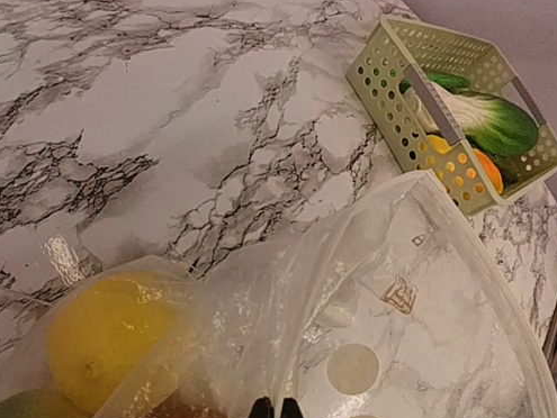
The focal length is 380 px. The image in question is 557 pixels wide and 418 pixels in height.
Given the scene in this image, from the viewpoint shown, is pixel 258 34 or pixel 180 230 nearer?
pixel 180 230

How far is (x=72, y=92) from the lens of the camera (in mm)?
241

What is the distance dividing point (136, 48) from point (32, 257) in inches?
7.49

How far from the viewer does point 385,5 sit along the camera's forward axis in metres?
0.540

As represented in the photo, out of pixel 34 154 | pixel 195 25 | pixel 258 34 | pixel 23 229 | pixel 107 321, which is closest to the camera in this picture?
pixel 107 321

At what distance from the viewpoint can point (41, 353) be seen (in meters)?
0.163

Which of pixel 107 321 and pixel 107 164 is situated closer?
pixel 107 321

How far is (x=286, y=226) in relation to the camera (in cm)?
27.2

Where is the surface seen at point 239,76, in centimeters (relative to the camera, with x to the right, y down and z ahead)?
(-3.4, -11.6, 31.7)

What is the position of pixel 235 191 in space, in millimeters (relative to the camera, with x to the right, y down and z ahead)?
(-30, -12, 266)

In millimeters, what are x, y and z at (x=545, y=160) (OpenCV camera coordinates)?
(382, -72, 450)

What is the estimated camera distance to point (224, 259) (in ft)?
0.787

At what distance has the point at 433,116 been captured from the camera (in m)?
0.295

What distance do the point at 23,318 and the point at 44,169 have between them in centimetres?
9.5

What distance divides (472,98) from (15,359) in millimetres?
475

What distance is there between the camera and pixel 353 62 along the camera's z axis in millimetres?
370

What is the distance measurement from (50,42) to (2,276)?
0.629 ft

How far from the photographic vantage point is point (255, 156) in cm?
28.7

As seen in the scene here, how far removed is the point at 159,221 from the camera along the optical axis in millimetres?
231

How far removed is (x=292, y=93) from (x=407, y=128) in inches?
4.44

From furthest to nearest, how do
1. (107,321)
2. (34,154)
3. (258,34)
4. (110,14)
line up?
(258,34)
(110,14)
(34,154)
(107,321)

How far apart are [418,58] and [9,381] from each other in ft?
1.628
